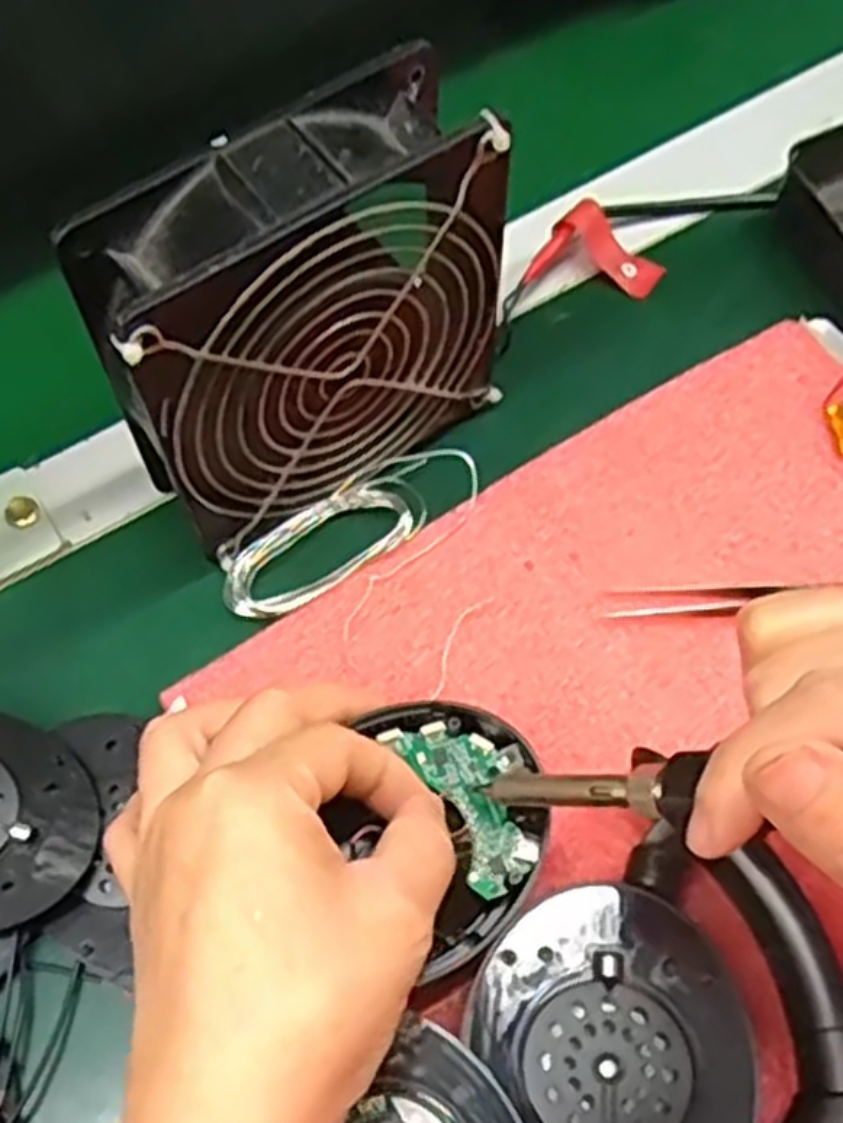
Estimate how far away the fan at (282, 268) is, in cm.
32.0
